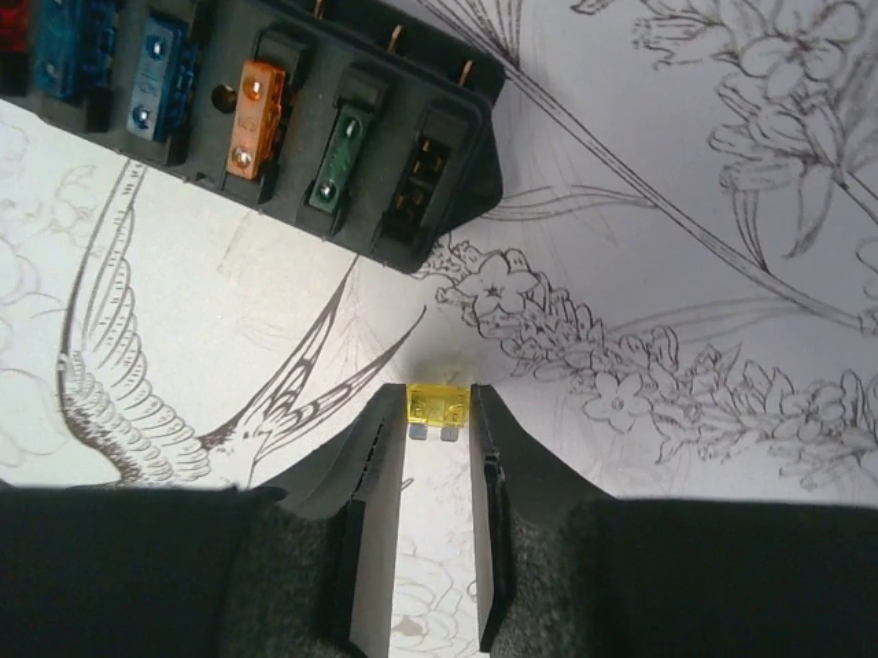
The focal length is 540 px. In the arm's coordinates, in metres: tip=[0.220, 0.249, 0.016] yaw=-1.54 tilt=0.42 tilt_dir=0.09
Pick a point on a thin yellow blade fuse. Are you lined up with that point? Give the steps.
Thin yellow blade fuse: at (436, 405)
Spot straight below the gripper: (422, 397)
Gap right in the image ≈ 0.004 m
Gap up in the image ≈ -0.001 m
Image right, in the arm's axes = (cos(yaw), sin(yaw)) = (cos(-1.54), sin(-1.54)) = (0.031, -1.000)
Image up, in the arm's axes = (-sin(yaw), cos(yaw)) = (1.000, 0.031)
Move = gap right × image right + gap up × image up = 0.004 × (0.031, -1.000) + (-0.001) × (1.000, 0.031) = (-0.001, -0.004) m
Target = tip + move = (0.220, 0.249) + (-0.001, -0.004) = (0.219, 0.245) m
Length of the move = √((-0.001)² + (-0.004)²) = 0.004 m
Lined up (within 0.02 m)? 0.004 < 0.02, so yes
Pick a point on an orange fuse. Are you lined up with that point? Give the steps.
Orange fuse: at (257, 113)
Spot straight below the gripper: (422, 397)
Gap right in the image ≈ -0.024 m
Gap up in the image ≈ 0.075 m
Image right, in the arm's axes = (cos(yaw), sin(yaw)) = (cos(-1.54), sin(-1.54)) = (0.031, -1.000)
Image up, in the arm's axes = (-sin(yaw), cos(yaw)) = (1.000, 0.031)
Move = gap right × image right + gap up × image up = -0.024 × (0.031, -1.000) + 0.075 × (1.000, 0.031) = (0.074, 0.026) m
Target = tip + move = (0.220, 0.249) + (0.074, 0.026) = (0.294, 0.275) m
Length of the move = √(0.074² + 0.026²) = 0.078 m
Lined up (within 0.02 m)? 0.078 ≥ 0.02, so no
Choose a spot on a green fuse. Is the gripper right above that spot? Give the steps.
Green fuse: at (351, 124)
Spot straight below the gripper: (422, 397)
Gap right in the image ≈ -0.009 m
Gap up in the image ≈ 0.072 m
Image right, in the arm's axes = (cos(yaw), sin(yaw)) = (cos(-1.54), sin(-1.54)) = (0.031, -1.000)
Image up, in the arm's axes = (-sin(yaw), cos(yaw)) = (1.000, 0.031)
Move = gap right × image right + gap up × image up = -0.009 × (0.031, -1.000) + 0.072 × (1.000, 0.031) = (0.072, 0.011) m
Target = tip + move = (0.220, 0.249) + (0.072, 0.011) = (0.292, 0.260) m
Length of the move = √(0.072² + 0.011²) = 0.073 m
Lined up (within 0.02 m)? 0.073 ≥ 0.02, so no
